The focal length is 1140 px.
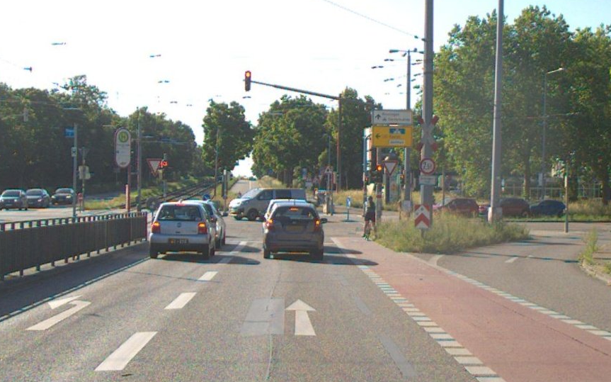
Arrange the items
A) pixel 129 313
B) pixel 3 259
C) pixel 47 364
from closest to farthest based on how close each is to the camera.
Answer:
pixel 47 364 → pixel 129 313 → pixel 3 259

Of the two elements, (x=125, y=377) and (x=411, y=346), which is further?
(x=411, y=346)

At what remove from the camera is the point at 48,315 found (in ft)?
50.2

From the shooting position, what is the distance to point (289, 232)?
103 feet

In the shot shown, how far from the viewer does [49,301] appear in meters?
17.5

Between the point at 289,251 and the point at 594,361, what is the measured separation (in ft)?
66.2

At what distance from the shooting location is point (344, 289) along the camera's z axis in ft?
69.0

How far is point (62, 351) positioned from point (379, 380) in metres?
3.53

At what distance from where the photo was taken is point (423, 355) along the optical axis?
11984 millimetres

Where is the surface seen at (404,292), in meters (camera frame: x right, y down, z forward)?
(1.77, 1.73, 20.33)

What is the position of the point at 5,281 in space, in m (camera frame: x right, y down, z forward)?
(-5.13, 1.48, 19.56)

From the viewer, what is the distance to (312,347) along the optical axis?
12.4 metres

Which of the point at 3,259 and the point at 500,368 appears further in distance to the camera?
the point at 3,259

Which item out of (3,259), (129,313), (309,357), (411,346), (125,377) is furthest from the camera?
(3,259)

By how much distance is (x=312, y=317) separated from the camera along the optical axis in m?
15.8

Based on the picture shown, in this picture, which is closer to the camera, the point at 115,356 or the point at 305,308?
the point at 115,356

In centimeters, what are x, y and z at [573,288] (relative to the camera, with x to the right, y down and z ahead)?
(545, 189, 2308)

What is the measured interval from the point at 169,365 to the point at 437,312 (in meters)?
6.87

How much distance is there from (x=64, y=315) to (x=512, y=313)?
257 inches

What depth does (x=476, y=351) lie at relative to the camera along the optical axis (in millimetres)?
12366

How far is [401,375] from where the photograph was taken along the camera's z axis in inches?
415

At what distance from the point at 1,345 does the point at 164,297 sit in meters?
6.37

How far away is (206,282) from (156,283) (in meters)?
0.95
